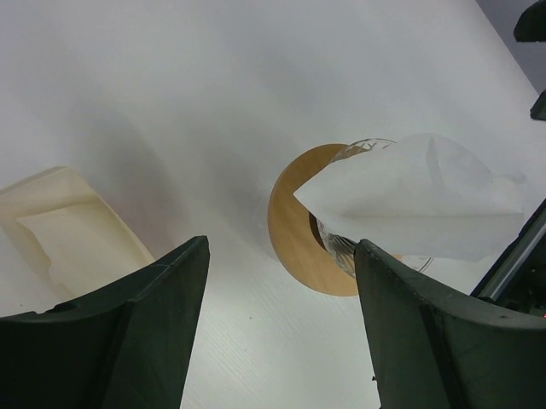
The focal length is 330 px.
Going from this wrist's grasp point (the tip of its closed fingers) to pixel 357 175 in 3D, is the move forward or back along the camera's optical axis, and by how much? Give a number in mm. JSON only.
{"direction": "forward", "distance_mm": 24}

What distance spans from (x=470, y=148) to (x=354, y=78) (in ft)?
0.699

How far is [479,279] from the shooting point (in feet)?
1.565

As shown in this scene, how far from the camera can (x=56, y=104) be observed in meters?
0.338

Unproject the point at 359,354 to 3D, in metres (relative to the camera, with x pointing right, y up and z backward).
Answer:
(0.100, -0.183, -0.405)

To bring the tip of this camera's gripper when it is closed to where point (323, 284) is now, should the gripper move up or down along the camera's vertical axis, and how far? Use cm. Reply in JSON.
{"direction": "down", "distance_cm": 4.0}

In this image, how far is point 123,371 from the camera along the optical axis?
73mm

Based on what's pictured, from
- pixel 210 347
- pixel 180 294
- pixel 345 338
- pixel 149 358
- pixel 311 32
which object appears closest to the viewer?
pixel 149 358

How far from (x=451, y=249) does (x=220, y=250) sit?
250 mm

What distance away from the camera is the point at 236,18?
0.412 m

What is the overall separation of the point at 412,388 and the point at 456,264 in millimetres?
445

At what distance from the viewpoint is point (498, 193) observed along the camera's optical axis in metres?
0.177

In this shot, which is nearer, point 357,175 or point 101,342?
point 101,342

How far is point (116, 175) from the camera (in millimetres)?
347

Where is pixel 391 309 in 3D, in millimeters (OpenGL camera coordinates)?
(34, -31, -99)

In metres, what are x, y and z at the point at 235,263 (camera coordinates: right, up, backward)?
(-0.046, -0.066, -0.373)

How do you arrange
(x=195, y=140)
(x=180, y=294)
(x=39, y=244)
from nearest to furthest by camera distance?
(x=180, y=294) < (x=39, y=244) < (x=195, y=140)

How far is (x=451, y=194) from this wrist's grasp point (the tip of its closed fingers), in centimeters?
9.7

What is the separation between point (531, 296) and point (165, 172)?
533mm

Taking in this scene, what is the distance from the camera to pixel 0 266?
306mm

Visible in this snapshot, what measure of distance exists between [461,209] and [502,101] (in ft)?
1.567

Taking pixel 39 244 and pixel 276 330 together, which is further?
pixel 276 330

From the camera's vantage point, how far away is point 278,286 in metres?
0.385

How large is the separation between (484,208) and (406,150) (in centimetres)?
5.7

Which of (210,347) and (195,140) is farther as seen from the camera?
(195,140)

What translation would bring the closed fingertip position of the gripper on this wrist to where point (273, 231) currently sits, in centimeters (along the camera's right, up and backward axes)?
(-0.4, 0.0, -9.3)

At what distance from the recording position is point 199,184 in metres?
0.372
